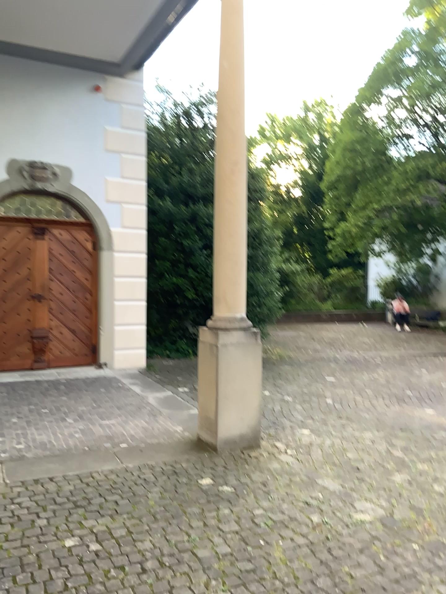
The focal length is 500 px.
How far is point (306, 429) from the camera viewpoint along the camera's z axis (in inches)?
167

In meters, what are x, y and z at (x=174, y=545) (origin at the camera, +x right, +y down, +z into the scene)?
(-0.23, 1.25, 2.44)

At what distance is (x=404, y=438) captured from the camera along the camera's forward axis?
4.02 metres

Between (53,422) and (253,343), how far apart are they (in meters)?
1.88

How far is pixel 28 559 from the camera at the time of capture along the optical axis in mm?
2309

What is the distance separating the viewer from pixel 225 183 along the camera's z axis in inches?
160

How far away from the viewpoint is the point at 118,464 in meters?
3.47

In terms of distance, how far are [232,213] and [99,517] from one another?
2.45m

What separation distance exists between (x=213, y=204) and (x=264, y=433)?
196 centimetres

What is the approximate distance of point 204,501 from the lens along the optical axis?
115 inches

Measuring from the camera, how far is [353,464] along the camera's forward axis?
3.50m

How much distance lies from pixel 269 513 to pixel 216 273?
1945 mm

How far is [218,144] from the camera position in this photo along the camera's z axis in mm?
4047

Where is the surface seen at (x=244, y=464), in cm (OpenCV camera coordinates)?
(15, 123, 351)

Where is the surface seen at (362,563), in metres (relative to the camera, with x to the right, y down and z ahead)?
(0.65, 1.27, 2.31)

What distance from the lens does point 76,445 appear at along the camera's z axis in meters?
3.79

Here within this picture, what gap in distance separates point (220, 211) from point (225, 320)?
900 mm

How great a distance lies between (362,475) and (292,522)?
0.83m
